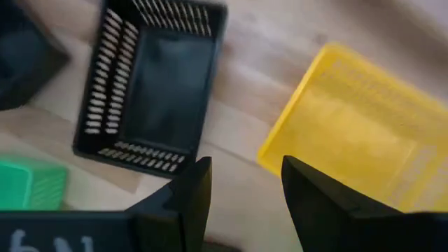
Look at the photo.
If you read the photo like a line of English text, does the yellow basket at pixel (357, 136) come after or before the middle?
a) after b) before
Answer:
a) after
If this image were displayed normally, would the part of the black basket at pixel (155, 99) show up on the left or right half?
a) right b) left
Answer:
b) left
